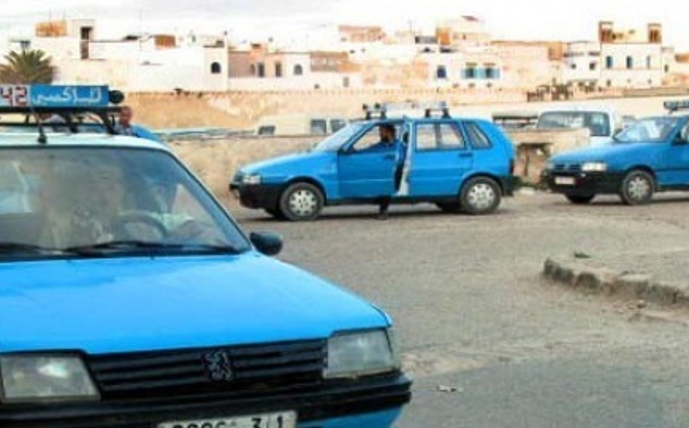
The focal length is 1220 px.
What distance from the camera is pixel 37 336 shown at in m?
4.14

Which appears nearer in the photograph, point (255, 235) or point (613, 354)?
point (255, 235)

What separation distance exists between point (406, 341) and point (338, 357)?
3.98 meters

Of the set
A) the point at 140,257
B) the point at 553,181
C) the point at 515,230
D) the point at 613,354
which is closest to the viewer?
the point at 140,257

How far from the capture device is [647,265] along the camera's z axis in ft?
37.0

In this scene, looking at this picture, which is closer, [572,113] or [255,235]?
[255,235]

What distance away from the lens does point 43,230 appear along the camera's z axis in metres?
5.33

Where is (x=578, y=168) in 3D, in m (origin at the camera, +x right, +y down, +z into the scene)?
(3.88, -0.75, 20.44)

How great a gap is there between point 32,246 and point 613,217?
13933mm

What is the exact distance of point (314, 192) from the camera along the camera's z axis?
18.5m

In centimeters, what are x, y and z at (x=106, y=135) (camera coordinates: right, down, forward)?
(-123, -41, 628)

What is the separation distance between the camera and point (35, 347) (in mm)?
4100

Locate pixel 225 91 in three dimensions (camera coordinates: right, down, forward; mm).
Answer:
(-7084, -7322, 72770)

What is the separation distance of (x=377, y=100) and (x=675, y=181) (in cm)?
5396

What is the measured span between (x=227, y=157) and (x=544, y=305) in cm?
1316

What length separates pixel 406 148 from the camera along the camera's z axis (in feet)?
61.7

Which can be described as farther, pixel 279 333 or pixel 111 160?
pixel 111 160

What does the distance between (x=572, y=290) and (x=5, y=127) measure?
18.8ft

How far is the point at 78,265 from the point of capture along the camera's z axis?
199 inches

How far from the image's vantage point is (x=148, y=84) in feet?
256

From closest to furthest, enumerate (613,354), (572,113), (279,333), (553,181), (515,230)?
1. (279,333)
2. (613,354)
3. (515,230)
4. (553,181)
5. (572,113)

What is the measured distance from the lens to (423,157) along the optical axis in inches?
746

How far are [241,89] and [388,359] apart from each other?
73.4 meters
